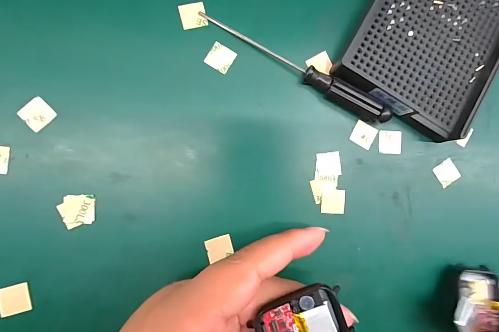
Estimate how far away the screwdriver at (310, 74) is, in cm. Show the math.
Edge pixels: (198, 14), (391, 115)
True size across the line of sight ≈ 13.5 cm
Size in the image = √((391 − 198)² + (115 − 14)²) = 218 px
Focal length ≈ 310 px
Depth = focal length × true size ÷ size in the image = 310 × 13.5 ÷ 218 = 19.2 cm
